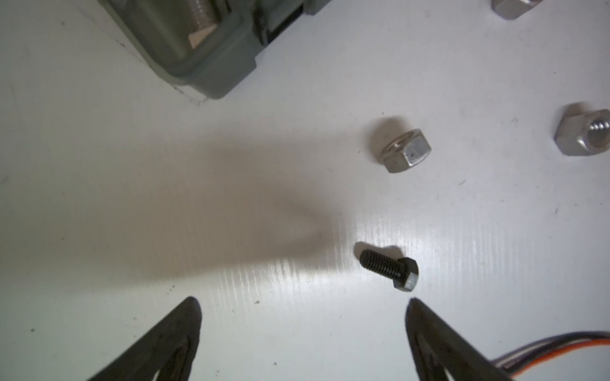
1. Sideways distance, fingertips to the black screw? A rough figure will do.
From here, 5 cm to the right.
2. Forward distance along the approach axis, fingertips to the black screw? A rough figure will do.
The black screw is 3 cm ahead.
